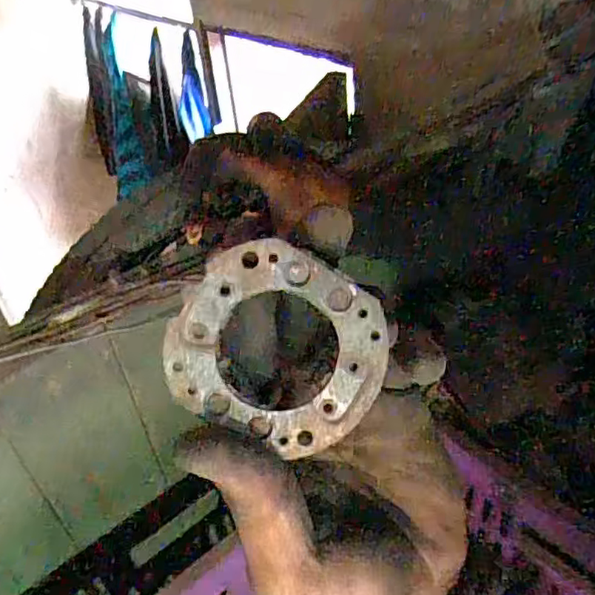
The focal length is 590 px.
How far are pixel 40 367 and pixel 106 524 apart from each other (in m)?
0.182

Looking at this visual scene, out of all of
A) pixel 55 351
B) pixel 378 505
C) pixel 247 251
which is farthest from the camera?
pixel 55 351

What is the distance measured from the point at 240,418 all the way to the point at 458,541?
10.6 centimetres

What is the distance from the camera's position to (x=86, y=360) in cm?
42.5

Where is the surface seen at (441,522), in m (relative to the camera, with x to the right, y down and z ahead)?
(0.056, 0.087, 0.228)

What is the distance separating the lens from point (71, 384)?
1.398ft

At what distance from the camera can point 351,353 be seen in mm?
191

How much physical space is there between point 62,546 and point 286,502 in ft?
1.248

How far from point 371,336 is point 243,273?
1.81 inches

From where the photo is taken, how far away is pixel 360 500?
22.1 centimetres

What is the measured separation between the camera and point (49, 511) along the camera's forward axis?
0.460 meters

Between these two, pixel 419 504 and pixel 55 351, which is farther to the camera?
pixel 55 351

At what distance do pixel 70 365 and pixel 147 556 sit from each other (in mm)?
247

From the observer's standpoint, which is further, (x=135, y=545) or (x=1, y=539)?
(x=135, y=545)

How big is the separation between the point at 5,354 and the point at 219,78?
252.0cm

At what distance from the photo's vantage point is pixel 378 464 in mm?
228

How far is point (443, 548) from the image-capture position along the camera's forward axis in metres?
0.225

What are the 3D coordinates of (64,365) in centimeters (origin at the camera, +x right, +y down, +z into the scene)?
(-16.3, 4.8, 41.5)

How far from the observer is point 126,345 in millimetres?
439

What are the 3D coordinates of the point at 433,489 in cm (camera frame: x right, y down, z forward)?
(5.3, 7.5, 23.0)

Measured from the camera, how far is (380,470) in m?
0.228

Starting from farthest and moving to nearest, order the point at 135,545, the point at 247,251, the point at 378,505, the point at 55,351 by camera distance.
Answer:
the point at 135,545 > the point at 55,351 > the point at 378,505 > the point at 247,251

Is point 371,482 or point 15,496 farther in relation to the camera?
point 15,496
